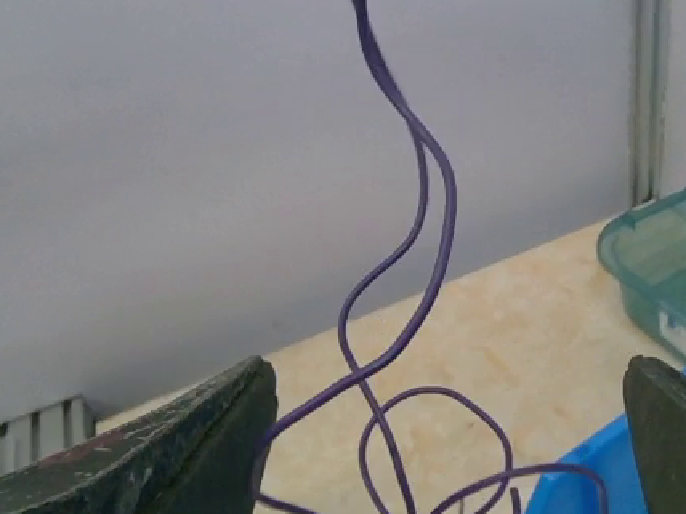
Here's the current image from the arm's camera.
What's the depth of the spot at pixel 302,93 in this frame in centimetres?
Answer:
70.7
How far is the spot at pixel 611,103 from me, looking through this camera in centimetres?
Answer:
83.1
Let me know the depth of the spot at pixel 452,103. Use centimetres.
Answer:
76.3
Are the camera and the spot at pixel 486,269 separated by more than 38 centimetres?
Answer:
Yes.
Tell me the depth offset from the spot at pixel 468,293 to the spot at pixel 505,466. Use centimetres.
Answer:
-20.8
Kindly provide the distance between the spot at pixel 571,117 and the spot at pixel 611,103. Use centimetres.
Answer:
6.1
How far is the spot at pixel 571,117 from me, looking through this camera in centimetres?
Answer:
82.2
